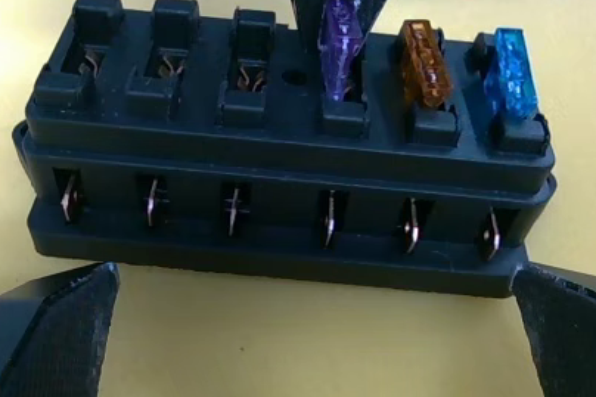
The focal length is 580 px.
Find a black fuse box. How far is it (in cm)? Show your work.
Location: (183, 142)
Edge pixels: (27, 118), (551, 169)
Size in the image = √((551 - 27)² + (169 - 118)²) = 526 px
True size ≈ 8.8 cm
Distance from the camera = focal length · true size / size in the image = 580 · 8.8 / 526 = 9.7 cm
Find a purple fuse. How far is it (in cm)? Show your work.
Location: (341, 34)
Edge pixels: (332, 99), (348, 2)
Size in the image = √((348 - 332)² + (99 - 2)²) = 98 px
True size ≈ 1.7 cm
Distance from the camera = focal length · true size / size in the image = 580 · 1.7 / 98 = 10.1 cm
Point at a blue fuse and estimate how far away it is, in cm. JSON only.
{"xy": [508, 81], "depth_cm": 9.7}
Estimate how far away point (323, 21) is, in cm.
10.2
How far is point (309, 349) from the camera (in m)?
0.11
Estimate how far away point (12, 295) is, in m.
0.07
